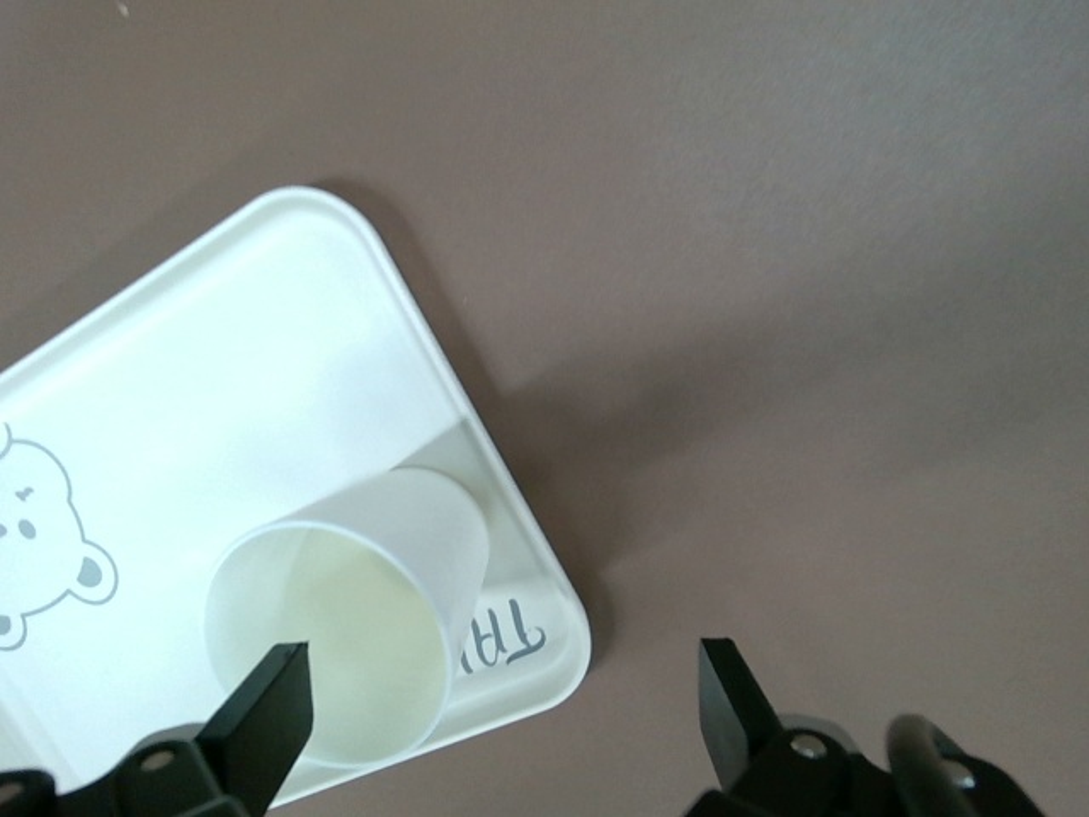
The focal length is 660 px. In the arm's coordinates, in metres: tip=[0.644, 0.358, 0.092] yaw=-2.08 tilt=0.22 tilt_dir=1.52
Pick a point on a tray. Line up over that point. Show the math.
Tray: at (269, 370)
Spot straight below the gripper: (566, 514)
Offset right in the picture ≈ -0.118 m
Offset up in the picture ≈ 0.056 m
Picture right, in the arm's axes = (cos(yaw), sin(yaw)) = (cos(-2.08), sin(-2.08)) = (-0.487, -0.873)
Picture up, in the arm's axes = (-sin(yaw), cos(yaw)) = (0.873, -0.487)
Move = offset right × picture right + offset up × picture up = -0.118 × (-0.487, -0.873) + 0.056 × (0.873, -0.487) = (0.106, 0.076) m
Goal = tip + move = (0.644, 0.358) + (0.106, 0.076) = (0.750, 0.434) m
Length of the move = √(0.106² + 0.076²) = 0.130 m
Lined up before the move (within 0.02 m)? 0.130 ≥ 0.02, so no
